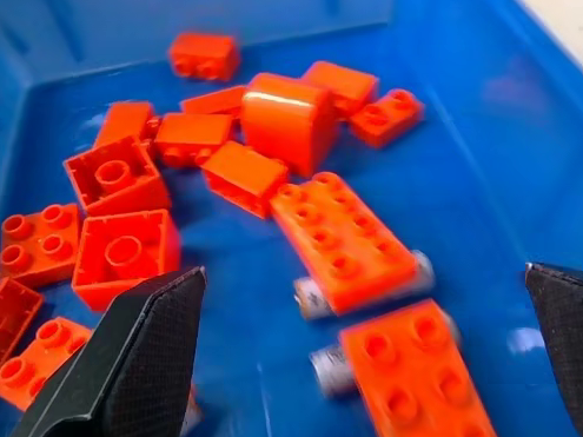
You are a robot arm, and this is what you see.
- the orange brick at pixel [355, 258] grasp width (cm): 2.9
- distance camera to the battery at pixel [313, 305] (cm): 15.7
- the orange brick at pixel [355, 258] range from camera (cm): 15.0
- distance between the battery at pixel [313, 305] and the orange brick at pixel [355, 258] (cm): 2.2
